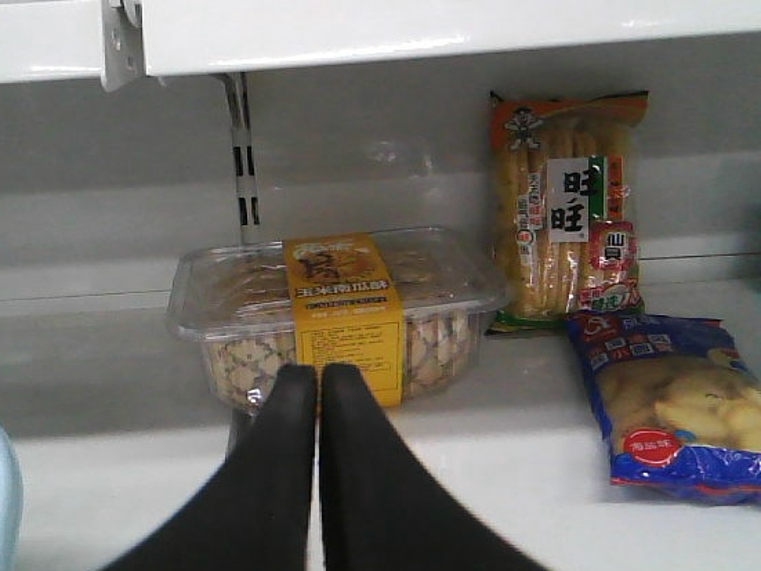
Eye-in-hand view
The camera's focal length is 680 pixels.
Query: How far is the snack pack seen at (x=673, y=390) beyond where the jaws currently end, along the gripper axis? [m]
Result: about 0.262 m
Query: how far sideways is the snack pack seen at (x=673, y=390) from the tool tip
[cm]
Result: right: 22.0 cm
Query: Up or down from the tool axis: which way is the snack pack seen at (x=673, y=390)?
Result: down
